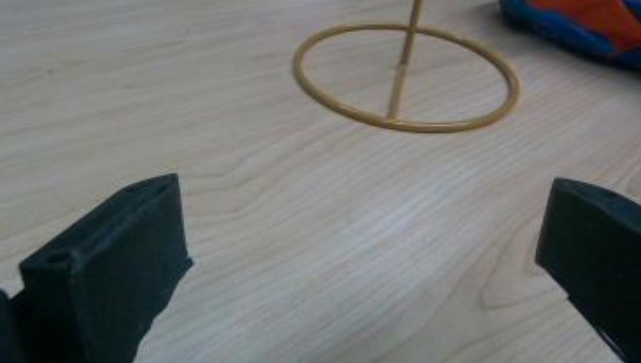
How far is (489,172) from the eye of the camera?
0.648 feet

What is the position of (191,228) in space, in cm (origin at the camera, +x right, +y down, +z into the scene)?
(-5.5, 2.0, 16.3)

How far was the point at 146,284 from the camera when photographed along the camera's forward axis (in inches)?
2.97

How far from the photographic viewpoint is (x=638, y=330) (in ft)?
0.22

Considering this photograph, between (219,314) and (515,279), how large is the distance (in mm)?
115

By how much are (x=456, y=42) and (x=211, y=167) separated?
0.785 feet

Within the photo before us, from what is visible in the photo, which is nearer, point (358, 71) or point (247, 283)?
point (247, 283)

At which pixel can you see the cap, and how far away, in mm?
(601, 13), 279 mm

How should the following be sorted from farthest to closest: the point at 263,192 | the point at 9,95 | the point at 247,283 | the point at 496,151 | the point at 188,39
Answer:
the point at 188,39, the point at 9,95, the point at 496,151, the point at 263,192, the point at 247,283

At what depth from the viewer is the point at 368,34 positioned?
325mm

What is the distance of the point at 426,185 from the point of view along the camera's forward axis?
0.19 metres

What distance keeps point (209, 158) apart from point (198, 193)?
0.03 m

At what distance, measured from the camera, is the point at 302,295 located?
142 millimetres

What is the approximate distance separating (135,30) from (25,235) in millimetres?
215

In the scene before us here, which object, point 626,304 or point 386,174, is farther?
point 386,174

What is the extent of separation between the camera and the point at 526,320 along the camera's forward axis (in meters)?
0.14

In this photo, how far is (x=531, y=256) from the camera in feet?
0.52

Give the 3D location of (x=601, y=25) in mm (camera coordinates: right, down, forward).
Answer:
(214, -119, 283)
